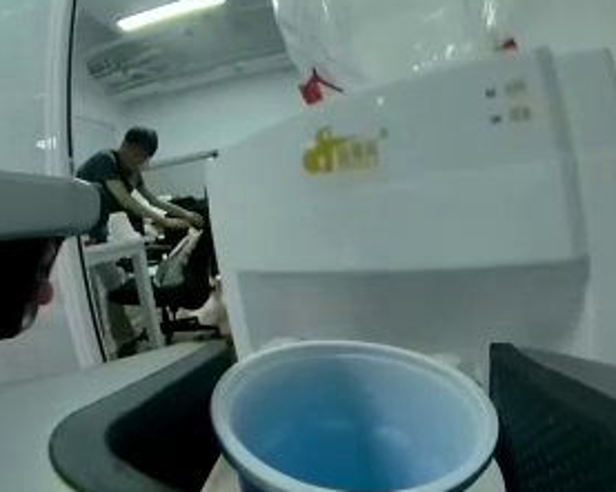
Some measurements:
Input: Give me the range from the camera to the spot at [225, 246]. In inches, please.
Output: 11.1 in
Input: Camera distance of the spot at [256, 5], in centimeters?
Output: 352.2 cm
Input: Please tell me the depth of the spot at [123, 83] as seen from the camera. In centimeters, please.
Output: 448.9 cm
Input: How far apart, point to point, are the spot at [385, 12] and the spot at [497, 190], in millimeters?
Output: 217 mm
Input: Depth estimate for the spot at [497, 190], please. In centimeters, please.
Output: 13.8 cm
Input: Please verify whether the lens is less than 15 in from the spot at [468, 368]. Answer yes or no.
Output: Yes
